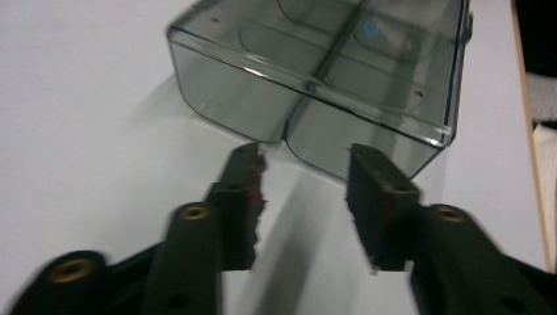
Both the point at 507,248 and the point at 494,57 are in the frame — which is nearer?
the point at 507,248

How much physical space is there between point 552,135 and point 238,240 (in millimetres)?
315

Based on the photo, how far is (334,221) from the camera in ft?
0.43

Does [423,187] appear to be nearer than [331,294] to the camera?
No

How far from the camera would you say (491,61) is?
0.23 meters

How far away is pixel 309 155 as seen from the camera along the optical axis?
14.2cm

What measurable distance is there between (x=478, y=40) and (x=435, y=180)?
172 mm

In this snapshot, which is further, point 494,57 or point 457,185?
point 494,57

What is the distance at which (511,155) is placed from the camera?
0.563 feet

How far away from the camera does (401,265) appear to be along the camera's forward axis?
77mm

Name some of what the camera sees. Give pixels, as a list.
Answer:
- box [327,72]

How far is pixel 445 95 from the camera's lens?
121mm

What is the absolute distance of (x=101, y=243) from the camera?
115 millimetres

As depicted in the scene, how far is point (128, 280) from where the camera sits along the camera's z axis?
0.204 ft

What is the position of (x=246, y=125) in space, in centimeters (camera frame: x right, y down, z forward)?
(-1.6, -1.7, 14.6)

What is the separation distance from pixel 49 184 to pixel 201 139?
0.230 ft

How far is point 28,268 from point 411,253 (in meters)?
0.14

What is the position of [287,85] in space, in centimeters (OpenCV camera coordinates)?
(0.3, -2.9, 11.3)
